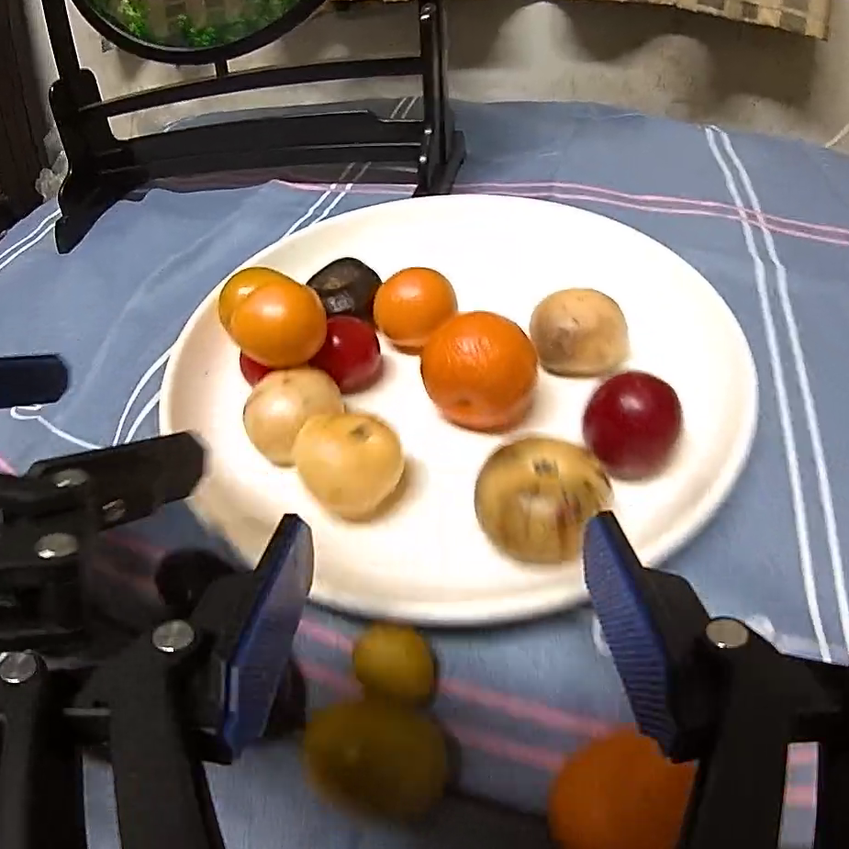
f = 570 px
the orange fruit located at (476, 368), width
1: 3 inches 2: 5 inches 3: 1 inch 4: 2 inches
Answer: 4
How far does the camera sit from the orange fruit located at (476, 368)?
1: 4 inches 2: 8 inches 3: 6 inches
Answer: 2
